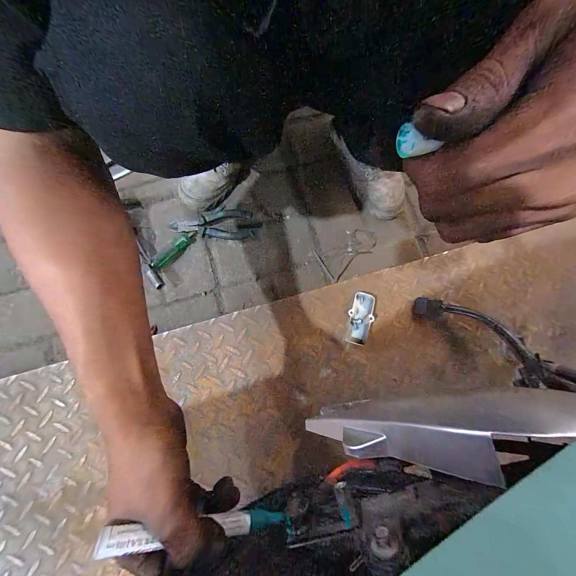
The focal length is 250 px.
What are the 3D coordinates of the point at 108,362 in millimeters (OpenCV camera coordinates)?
(-137, 57, 192)

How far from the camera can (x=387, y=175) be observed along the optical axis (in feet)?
1.650

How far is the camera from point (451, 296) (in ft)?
1.641

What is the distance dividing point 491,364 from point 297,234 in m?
0.446

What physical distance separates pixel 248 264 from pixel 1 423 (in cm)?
49.3

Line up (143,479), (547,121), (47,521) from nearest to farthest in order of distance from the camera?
(547,121), (143,479), (47,521)

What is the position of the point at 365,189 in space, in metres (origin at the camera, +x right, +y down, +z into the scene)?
(0.156, -0.198, 0.509)

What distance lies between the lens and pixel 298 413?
1.465 ft

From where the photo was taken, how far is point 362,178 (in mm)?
506

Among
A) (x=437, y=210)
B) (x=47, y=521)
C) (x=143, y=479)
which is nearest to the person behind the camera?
(x=437, y=210)

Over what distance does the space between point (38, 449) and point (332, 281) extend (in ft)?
1.921

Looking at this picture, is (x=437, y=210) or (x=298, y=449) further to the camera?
(x=298, y=449)

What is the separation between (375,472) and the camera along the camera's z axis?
262 millimetres

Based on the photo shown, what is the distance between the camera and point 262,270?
1.647 feet

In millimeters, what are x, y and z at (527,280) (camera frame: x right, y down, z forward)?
(486, -16, 511)

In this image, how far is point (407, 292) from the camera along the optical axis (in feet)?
1.642

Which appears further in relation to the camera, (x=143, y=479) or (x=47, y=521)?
(x=47, y=521)

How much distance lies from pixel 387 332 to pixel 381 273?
116 mm

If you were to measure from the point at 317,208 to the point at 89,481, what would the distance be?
63.7 centimetres

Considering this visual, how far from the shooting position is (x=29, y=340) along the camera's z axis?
1.516 ft

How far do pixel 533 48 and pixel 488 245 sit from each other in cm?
54.4

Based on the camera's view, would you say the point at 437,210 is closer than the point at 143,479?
Yes

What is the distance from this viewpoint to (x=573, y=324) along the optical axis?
0.476 meters
